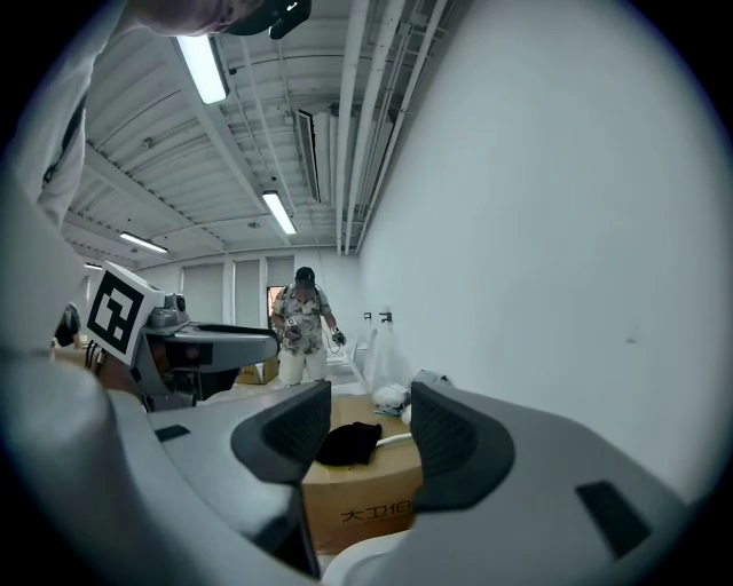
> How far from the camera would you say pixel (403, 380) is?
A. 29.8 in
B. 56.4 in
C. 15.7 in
B
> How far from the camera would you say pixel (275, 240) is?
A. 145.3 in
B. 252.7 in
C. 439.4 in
A
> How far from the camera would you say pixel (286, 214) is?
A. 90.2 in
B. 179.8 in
A
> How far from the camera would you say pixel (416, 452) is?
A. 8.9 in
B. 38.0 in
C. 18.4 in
C
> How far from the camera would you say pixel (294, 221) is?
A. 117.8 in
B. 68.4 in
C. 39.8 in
A
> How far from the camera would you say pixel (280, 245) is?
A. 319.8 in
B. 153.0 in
B
